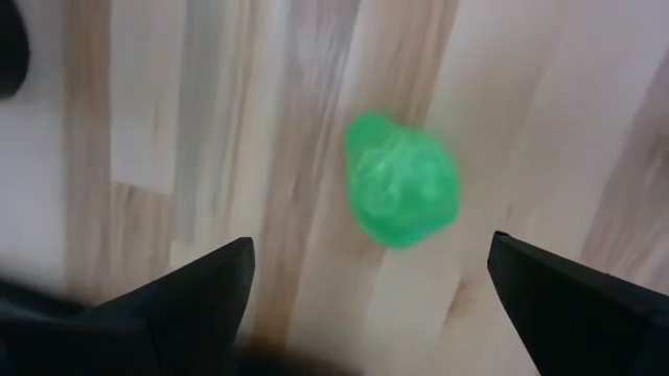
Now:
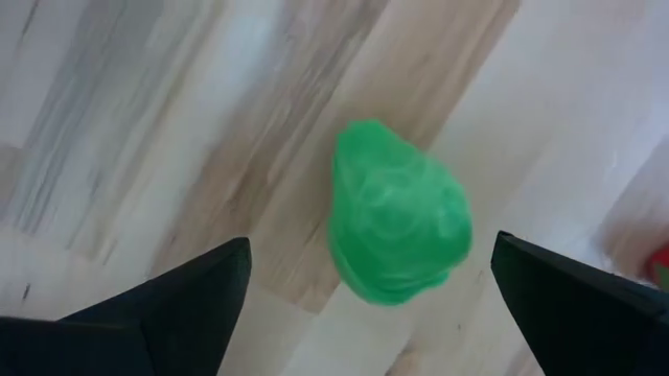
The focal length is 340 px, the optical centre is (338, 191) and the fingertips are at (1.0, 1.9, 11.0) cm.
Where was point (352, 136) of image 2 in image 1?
[354, 131]
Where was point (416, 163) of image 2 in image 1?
[393, 140]
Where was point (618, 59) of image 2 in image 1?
out of view
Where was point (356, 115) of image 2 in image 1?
[358, 113]
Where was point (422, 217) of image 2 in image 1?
[397, 181]
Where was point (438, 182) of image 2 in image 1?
[407, 153]
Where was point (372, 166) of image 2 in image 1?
[364, 150]
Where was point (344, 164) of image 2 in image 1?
[347, 154]
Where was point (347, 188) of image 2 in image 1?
[349, 172]
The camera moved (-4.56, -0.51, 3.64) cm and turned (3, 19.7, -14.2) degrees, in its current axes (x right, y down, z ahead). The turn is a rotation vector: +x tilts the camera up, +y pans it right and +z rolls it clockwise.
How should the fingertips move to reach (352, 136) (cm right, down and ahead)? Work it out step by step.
Match in image 1: (354, 131)
Lens distortion: small
Without the rotation = (354, 131) rotated by (-3, -19.7, 14.2) degrees = (248, 138)
Shift in x = 248 − 352 = -104 px
Pixels from centre = 248 − 338 = -90 px
Depth = (focal length × move right − pixels from centre × move ahead) ÷ shift = (340 × (-4.56) − (-90) × 3.64) ÷ (-104) = (-1550.4 − (-327.6)) ÷ (-104) = -1222.8 ÷ (-104) = 11.8 cm
Right of the camera = (x − centre x) × depth ÷ focal length = (352 − 338) × 11.8 ÷ 340 = 0.5 cm
Down from the camera = (y − centre y) × depth ÷ focal length = (136 − 191) × 11.8 ÷ 340 = -1.9 cm
Offset = (right, down, depth) − fingertips = (0.5, -1.9, 11.8) − (1.0, 1.9, 11.0) = (-0.5, -3.8, 0.8) cm
If I closed now, would that point be between the fingertips? no
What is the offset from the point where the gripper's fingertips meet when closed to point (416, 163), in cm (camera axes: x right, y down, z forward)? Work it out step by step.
Match in image 1: (393, 140)
Lens distortion: small
Without the rotation = (393, 140) rotated by (-3, -19.7, 14.2) degrees = (285, 159)
Shift in x = 285 − 416 = -131 px
Pixels from centre = 285 − 338 = -53 px
Depth = (focal length × move right − pixels from centre × move ahead) ÷ shift = (340 × (-4.56) − (-53) × 3.64) ÷ (-131) = (-1550.4 − (-192.92)) ÷ (-131) = -1357.48 ÷ (-131) = 10.4 cm
Right of the camera = (x − centre x) × depth ÷ focal length = (416 − 338) × 10.4 ÷ 340 = 2.4 cm
Down from the camera = (y − centre y) × depth ÷ focal length = (163 − 191) × 10.4 ÷ 340 = -0.9 cm
Offset = (right, down, depth) − fingertips = (2.4, -0.9, 10.4) − (1.0, 1.9, 11.0) = (1.4, -2.8, -0.6) cm
If I closed now, would that point be between the fingertips? no
